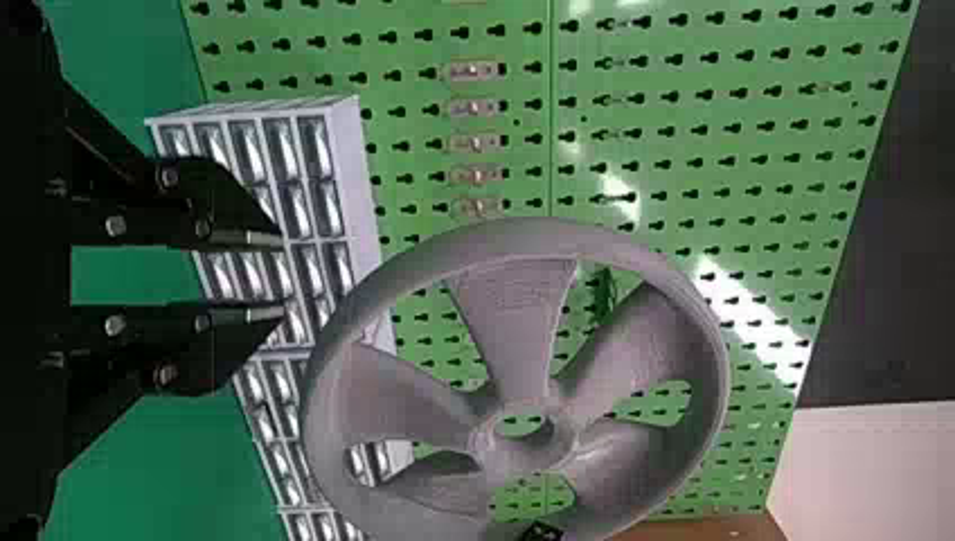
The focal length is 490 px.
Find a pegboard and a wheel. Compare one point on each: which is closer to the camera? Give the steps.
Pegboard: pixel (681, 122), depth ≈ 71.3 cm
Wheel: pixel (503, 262), depth ≈ 26.0 cm
Compare the depths: 26.0 < 71.3
Closer to the camera: wheel
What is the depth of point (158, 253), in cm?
59.0
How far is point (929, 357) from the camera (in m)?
0.99
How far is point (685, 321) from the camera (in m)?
0.31
